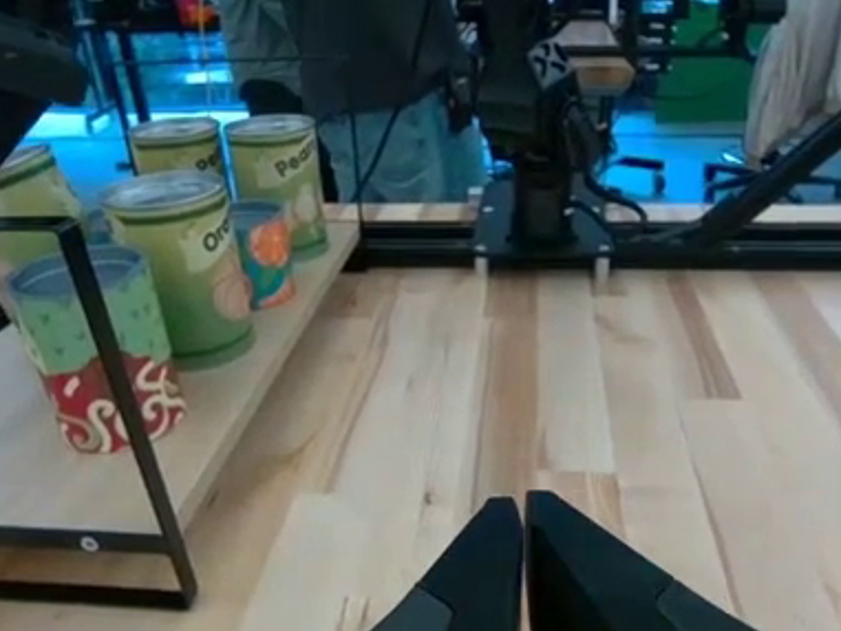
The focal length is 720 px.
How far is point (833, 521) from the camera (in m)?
0.366
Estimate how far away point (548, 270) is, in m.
0.649
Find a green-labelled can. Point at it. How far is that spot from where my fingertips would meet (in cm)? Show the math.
Where the fingertips would meet: at (516, 524), depth ≈ 11.0 cm
Green-labelled can: at (171, 142), depth ≈ 48.4 cm
Forward = object depth - fingertip depth = 48.4 - 11.0 = 37.4 cm
Right of the fingertips ≈ -20.0 cm
Down from the fingertips ≈ -19.4 cm
Total distance = √(forward² + right² + down²) = √(37.4² + (-20.0)² + (-19.4)²) = 46.6 cm
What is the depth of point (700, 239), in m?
0.638
